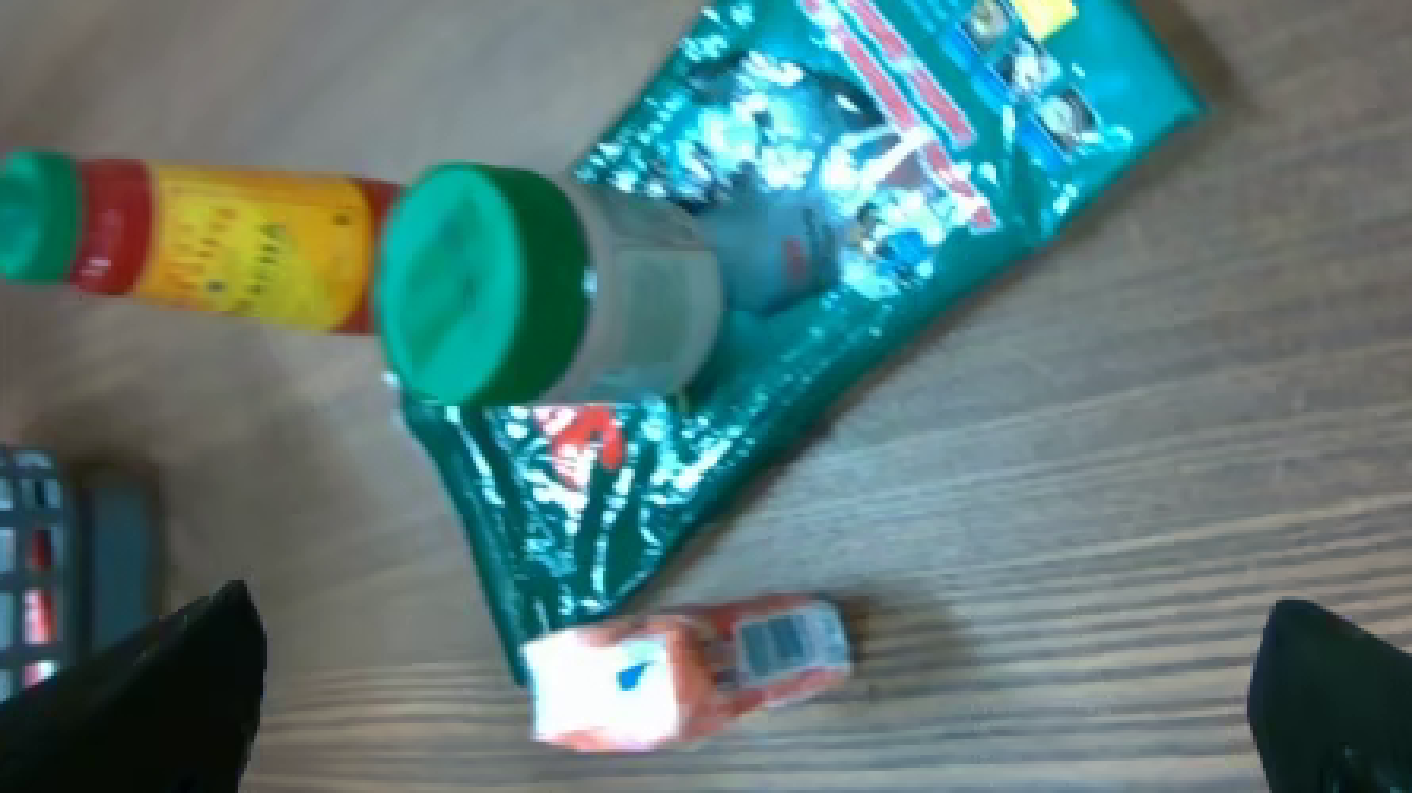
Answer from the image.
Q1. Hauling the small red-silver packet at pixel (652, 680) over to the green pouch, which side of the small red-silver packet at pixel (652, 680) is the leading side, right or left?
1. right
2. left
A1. 1.

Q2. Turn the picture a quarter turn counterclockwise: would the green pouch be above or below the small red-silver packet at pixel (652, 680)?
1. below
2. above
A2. 2.

